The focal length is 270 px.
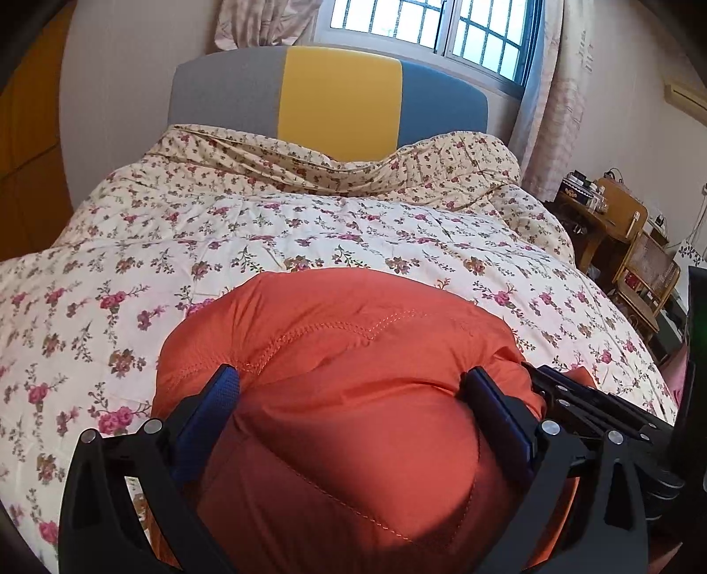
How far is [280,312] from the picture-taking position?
0.393 feet

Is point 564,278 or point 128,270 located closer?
point 128,270

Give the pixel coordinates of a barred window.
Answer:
(424, 27)

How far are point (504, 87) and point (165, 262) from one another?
1.548 m

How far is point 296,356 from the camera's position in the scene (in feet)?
0.344

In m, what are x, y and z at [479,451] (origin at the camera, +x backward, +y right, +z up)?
(-0.079, 0.046, -0.057)

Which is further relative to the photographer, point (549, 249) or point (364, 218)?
point (549, 249)

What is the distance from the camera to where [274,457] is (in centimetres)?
8.1

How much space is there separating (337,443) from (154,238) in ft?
1.491

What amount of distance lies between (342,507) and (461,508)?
0.132 feet

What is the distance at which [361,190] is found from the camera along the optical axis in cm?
77.0

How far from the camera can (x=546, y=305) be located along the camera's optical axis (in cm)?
28.1

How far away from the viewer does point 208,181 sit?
676 millimetres

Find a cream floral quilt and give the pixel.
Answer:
(309,229)

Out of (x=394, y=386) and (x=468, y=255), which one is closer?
(x=394, y=386)

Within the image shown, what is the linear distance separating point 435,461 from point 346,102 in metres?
0.896

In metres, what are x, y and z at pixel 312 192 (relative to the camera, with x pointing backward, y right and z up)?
(-0.781, -0.124, 0.309)

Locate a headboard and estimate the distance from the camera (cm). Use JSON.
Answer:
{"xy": [336, 96], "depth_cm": 67.6}

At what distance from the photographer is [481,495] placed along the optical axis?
65mm

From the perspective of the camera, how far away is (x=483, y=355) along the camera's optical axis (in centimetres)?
11.8
